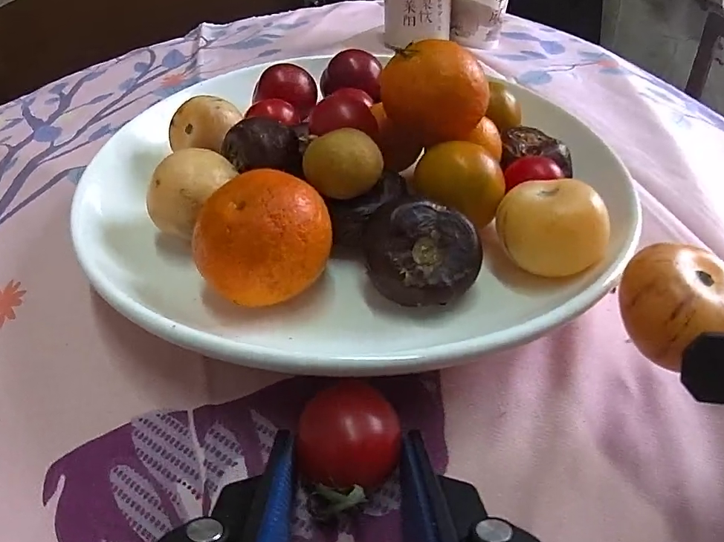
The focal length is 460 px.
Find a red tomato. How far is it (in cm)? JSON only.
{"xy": [349, 434], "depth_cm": 11.3}
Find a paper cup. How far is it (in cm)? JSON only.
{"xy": [480, 6], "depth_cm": 34.8}
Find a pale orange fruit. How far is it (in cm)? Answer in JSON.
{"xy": [684, 302], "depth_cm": 9.7}
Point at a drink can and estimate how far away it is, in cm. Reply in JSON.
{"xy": [417, 4], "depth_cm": 33.8}
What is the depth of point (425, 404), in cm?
14.5
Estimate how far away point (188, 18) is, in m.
0.853
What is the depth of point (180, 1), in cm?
81.7
